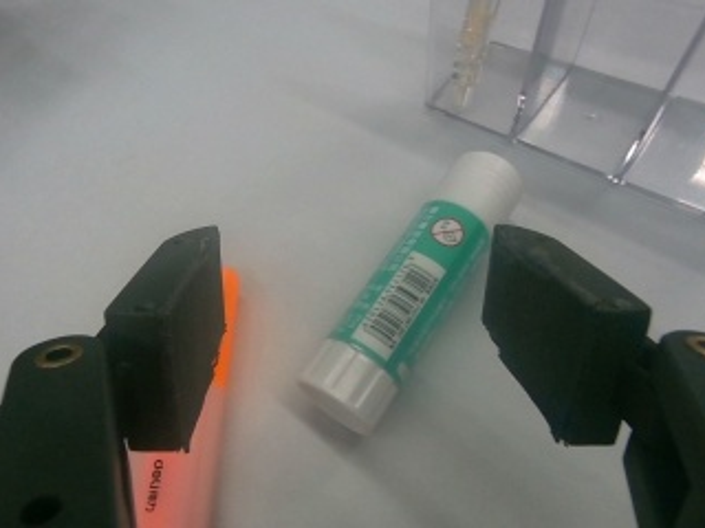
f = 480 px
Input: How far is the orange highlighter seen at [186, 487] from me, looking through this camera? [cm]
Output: around 12.0 cm
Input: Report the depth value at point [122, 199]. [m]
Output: around 0.195 m
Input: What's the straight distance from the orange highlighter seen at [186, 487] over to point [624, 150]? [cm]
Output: around 19.0 cm
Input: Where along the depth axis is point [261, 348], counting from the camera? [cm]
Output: around 15.5 cm
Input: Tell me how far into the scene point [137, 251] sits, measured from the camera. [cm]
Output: around 17.9 cm
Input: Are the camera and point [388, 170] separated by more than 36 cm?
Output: no
